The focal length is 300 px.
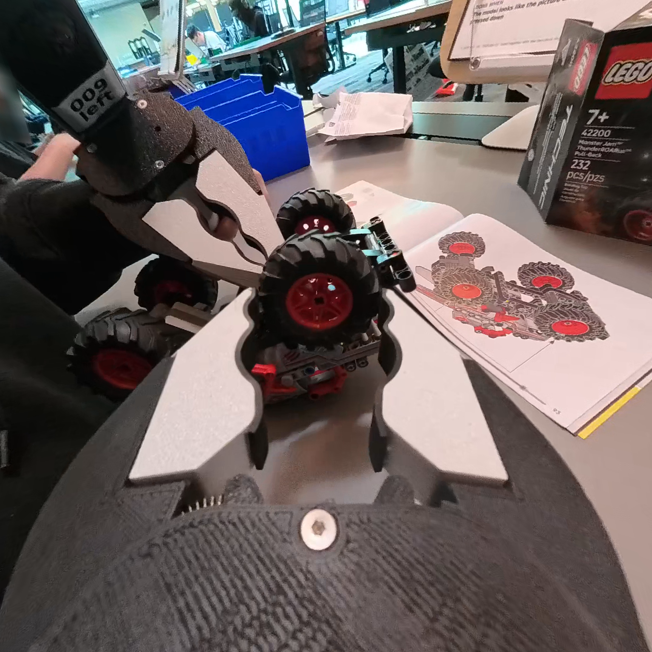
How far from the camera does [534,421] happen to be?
183mm

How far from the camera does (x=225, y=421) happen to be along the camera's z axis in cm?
7.2

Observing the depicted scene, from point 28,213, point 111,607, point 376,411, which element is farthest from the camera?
point 28,213

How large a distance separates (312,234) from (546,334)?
187mm

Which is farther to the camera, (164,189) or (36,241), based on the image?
(36,241)

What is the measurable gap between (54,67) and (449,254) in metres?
0.278

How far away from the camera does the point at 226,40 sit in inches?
152.29

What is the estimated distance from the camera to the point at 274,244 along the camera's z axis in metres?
0.175

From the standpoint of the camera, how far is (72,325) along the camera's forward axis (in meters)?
0.233

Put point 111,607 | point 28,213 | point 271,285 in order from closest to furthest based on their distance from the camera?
point 111,607, point 271,285, point 28,213

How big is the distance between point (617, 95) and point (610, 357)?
181 mm

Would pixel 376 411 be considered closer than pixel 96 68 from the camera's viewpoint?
Yes

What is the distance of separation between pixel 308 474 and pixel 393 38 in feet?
7.838

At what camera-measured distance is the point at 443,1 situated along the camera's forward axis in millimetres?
1414

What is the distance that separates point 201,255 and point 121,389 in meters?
0.086

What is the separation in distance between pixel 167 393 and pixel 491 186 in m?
0.413

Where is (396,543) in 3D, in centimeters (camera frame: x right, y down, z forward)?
(1.1, 3.4, 4.9)

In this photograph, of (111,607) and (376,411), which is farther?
(376,411)

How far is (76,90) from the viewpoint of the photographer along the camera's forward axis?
147 mm

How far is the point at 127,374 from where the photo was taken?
165 millimetres

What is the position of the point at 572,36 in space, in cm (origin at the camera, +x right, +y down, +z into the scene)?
(19.7, -23.2, 24.1)

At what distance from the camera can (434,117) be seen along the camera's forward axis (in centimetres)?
56.7

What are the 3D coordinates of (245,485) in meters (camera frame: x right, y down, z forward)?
(-0.016, 0.031, 0.060)
